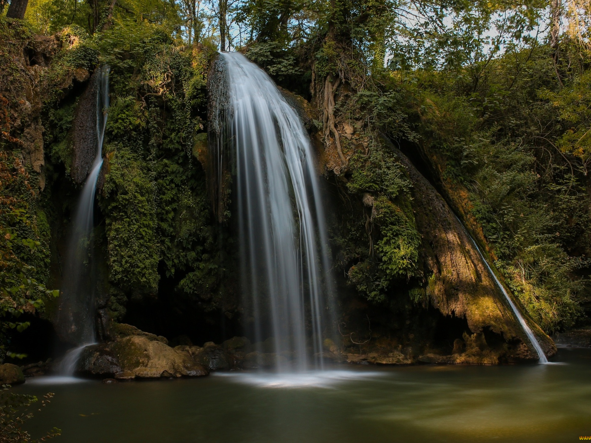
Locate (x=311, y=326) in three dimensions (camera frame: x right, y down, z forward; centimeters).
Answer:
(42, 282, 1200)

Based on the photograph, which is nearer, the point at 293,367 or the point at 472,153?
the point at 293,367

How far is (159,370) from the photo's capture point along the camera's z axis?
9064mm

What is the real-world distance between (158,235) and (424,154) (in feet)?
27.7

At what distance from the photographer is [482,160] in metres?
15.0

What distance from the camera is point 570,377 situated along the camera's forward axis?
901 cm

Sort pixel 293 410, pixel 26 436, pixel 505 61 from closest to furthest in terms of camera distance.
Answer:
pixel 26 436 → pixel 293 410 → pixel 505 61

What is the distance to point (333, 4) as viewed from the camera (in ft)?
47.3

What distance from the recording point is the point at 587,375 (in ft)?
30.0

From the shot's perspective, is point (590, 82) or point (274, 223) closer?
point (274, 223)

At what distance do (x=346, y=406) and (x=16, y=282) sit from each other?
198 inches

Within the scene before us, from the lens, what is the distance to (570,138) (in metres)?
14.9

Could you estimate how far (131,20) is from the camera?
1516cm

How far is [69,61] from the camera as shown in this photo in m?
12.7

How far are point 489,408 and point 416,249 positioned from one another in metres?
4.72

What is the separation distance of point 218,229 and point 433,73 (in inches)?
410

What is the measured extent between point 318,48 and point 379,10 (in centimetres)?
232

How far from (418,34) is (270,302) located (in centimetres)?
811

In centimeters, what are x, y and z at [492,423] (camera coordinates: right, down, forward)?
(257, 265, 597)

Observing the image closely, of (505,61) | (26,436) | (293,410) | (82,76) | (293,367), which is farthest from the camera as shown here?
(505,61)

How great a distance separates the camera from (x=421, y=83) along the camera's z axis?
700 inches

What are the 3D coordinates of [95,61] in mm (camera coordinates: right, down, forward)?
(-5986, -4790, 13173)

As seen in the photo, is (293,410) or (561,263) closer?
(293,410)
